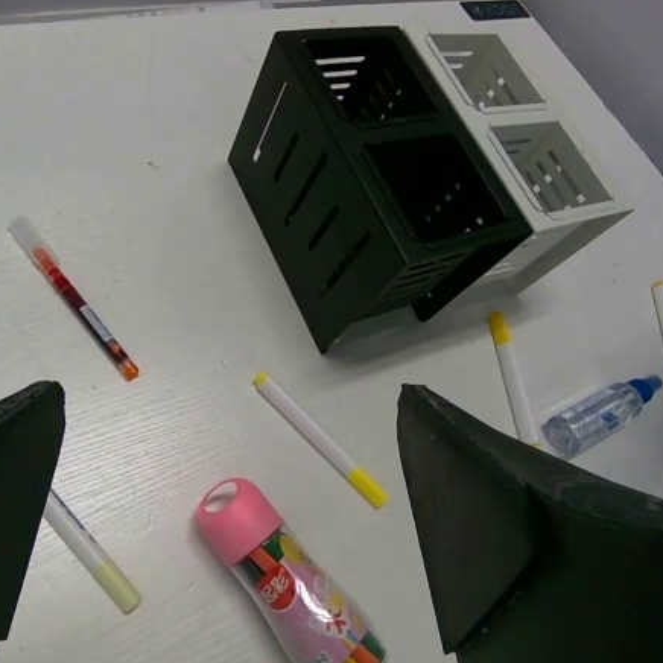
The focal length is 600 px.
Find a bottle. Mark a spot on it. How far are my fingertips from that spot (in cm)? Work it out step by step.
Where the fingertips would meet: at (227, 397), depth: about 14.9 cm
Bottle: at (589, 421), depth: about 48.4 cm
Forward = object depth - fingertip depth = 48.4 - 14.9 = 33.5 cm
Right of the fingertips: about 28.4 cm
Down from the fingertips: about 5.9 cm
Total distance = sqrt(forward^2 + right^2 + down^2) = sqrt(33.5^2 + 28.4^2 + 5.9^2) = 44.3 cm
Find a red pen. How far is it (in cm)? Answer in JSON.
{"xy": [22, 228], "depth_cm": 42.5}
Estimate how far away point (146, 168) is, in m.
0.480
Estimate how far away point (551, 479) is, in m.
0.084
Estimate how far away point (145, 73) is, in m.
0.527
